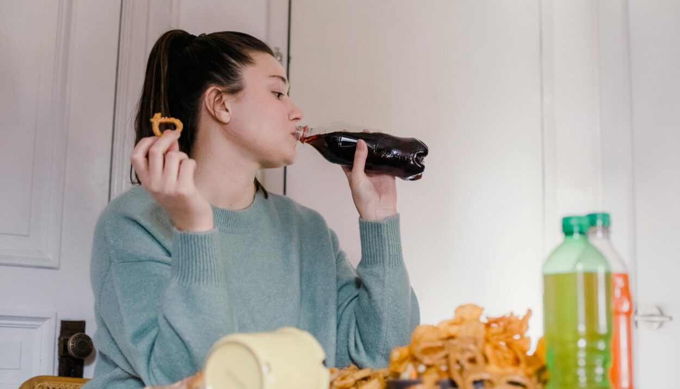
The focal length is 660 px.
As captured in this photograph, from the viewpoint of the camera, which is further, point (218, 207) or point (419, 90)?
point (419, 90)

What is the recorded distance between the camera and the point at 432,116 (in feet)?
6.12

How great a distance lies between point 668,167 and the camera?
150cm

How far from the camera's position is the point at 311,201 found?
1.99 metres

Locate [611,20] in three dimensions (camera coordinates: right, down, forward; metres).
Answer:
(0.67, -0.43, 1.64)

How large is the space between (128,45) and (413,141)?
0.92 meters

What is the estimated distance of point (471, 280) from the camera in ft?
5.81

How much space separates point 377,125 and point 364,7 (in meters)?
0.37

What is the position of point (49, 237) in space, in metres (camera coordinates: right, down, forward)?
(-0.71, 0.11, 1.63)

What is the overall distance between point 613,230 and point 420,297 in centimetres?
53

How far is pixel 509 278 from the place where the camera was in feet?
5.68

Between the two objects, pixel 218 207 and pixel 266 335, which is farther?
pixel 218 207

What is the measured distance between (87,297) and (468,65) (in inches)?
46.2

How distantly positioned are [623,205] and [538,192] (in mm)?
217

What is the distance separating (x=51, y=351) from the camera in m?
1.60

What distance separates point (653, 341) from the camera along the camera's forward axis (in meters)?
1.50

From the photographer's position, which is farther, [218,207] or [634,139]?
[634,139]

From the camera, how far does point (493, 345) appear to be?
0.71 m

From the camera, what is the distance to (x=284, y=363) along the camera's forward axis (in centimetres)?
61

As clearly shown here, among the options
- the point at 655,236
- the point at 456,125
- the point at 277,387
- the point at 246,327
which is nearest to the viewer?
the point at 277,387

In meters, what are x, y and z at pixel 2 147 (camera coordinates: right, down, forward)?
(-0.81, -0.11, 1.60)

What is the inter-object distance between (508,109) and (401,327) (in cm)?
78

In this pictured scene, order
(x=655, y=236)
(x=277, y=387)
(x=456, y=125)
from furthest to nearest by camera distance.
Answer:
(x=456, y=125) > (x=655, y=236) > (x=277, y=387)
